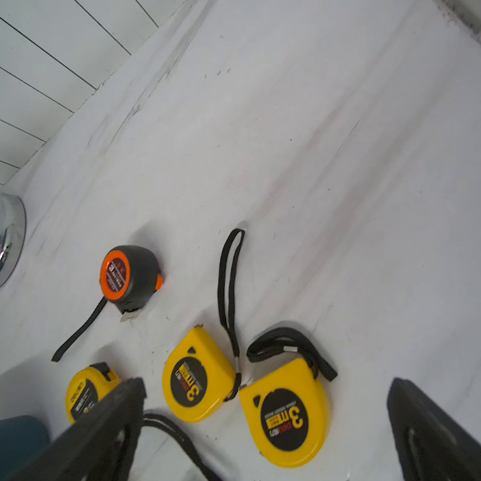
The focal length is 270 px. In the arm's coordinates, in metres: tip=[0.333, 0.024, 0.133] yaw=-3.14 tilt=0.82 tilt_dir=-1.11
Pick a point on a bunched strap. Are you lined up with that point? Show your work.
Bunched strap: pixel (300, 339)
Going straight down, the gripper lands at: (336, 353)
Offset right in the image ≈ -0.025 m
Offset up in the image ≈ 0.008 m
Image right, in the arm's axes = (cos(yaw), sin(yaw)) = (cos(-3.14), sin(-3.14)) = (-1.000, -0.002)
Image up, in the arm's axes = (-sin(yaw), cos(yaw)) = (0.002, -1.000)
Move = offset right * image right + offset up * image up = -0.025 * (-1.000, -0.002) + 0.008 * (0.002, -1.000) = (0.025, -0.008) m
Target = tip + move = (0.333, 0.024) + (0.025, -0.008) = (0.358, 0.016) m
Distance to move = sqrt(0.025^2 + (-0.008)^2) = 0.026 m
Lined up (within 0.02 m)? 0.026 >= 0.02, so no
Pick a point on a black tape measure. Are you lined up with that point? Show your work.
Black tape measure: pixel (126, 273)
Going straight down, the gripper lands at: (336, 353)
Offset right in the image ≈ -0.182 m
Offset up in the image ≈ 0.059 m
Image right, in the arm's axes = (cos(yaw), sin(yaw)) = (cos(-3.14), sin(-3.14)) = (-1.000, -0.002)
Image up, in the arm's axes = (-sin(yaw), cos(yaw)) = (0.002, -1.000)
Move = offset right * image right + offset up * image up = -0.182 * (-1.000, -0.002) + 0.059 * (0.002, -1.000) = (0.182, -0.059) m
Target = tip + move = (0.333, 0.024) + (0.182, -0.059) = (0.515, -0.035) m
Distance to move = sqrt(0.182^2 + (-0.059)^2) = 0.191 m
Lined up (within 0.02 m)? 0.191 >= 0.02, so no
